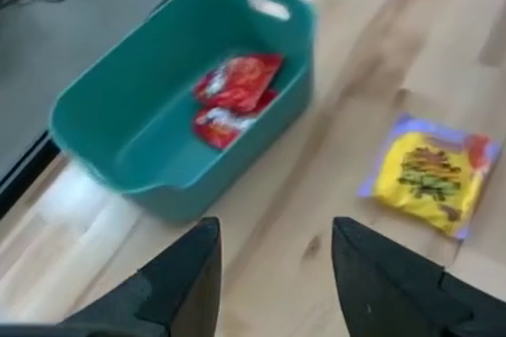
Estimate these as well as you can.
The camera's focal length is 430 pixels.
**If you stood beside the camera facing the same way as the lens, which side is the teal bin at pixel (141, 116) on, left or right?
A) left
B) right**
A)

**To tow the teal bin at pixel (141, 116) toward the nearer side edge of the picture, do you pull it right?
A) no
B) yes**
A)

